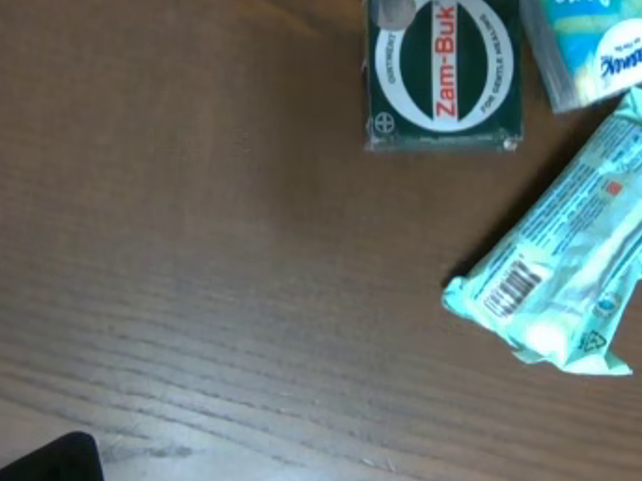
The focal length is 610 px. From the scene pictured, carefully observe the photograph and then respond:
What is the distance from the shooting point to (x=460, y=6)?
0.235 metres

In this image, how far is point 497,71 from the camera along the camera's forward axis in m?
0.236

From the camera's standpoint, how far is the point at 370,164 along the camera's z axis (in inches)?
10.25

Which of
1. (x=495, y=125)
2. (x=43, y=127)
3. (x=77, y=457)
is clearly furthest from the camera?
(x=43, y=127)

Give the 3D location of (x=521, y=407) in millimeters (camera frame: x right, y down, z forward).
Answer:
(90, 75, 262)

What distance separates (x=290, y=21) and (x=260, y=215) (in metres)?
0.082

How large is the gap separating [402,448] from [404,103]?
0.147 m

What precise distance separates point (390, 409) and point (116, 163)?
15.4cm

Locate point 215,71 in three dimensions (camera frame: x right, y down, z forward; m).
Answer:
(-0.043, -0.070, 0.259)

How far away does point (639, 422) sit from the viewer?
0.863ft

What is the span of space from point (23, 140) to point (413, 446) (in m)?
0.205

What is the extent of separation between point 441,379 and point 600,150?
0.119 meters

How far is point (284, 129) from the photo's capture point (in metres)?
0.260

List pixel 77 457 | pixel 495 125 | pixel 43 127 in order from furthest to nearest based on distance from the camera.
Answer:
pixel 43 127
pixel 495 125
pixel 77 457

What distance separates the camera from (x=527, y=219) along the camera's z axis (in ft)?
0.795

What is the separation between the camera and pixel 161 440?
10.22 inches

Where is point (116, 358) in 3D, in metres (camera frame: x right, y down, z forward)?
(-0.083, 0.049, 0.259)

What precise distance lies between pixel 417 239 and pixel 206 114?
0.103 m

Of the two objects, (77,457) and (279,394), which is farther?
(279,394)

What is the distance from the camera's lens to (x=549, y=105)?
26.2 centimetres

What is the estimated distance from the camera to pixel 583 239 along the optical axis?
231 mm

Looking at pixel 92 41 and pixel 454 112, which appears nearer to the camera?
pixel 454 112

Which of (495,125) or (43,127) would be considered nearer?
(495,125)
